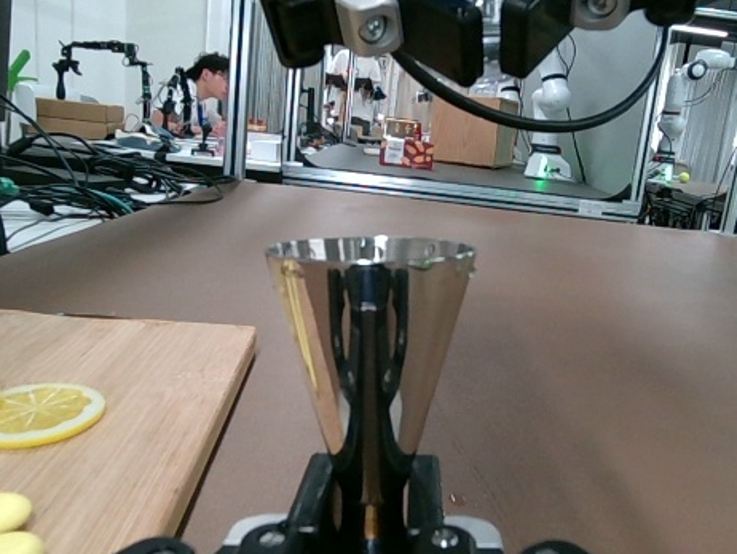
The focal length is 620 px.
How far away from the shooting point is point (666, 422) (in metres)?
0.394

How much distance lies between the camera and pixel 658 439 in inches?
14.58

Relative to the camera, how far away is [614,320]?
62.1 cm

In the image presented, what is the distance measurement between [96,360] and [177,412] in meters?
0.083

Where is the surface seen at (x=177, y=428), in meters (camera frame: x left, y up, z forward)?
(0.090, -0.072, 0.303)

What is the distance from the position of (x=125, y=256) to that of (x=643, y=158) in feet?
5.860

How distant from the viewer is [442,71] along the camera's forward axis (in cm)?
22.4

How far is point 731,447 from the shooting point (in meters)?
0.366

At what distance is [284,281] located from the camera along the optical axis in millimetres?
128

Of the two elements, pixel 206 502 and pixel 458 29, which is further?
pixel 206 502

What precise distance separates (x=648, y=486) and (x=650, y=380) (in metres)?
0.164

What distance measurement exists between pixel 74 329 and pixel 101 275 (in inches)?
8.06

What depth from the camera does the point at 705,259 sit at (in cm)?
106.1

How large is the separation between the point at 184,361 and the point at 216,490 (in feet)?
0.363

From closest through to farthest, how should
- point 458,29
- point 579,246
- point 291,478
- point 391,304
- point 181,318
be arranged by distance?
point 391,304 < point 458,29 < point 291,478 < point 181,318 < point 579,246

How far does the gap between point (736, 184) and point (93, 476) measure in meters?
1.501

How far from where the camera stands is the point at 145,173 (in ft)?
3.950

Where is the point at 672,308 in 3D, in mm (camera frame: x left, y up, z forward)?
(-350, -37, 689)

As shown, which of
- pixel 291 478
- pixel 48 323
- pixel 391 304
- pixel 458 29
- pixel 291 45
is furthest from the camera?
pixel 48 323

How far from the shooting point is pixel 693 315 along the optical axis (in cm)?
66.4

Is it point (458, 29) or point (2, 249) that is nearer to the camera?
point (458, 29)

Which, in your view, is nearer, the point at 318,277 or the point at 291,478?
the point at 318,277

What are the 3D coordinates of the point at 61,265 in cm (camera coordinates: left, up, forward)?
(29.8, 1.1, 62.2)
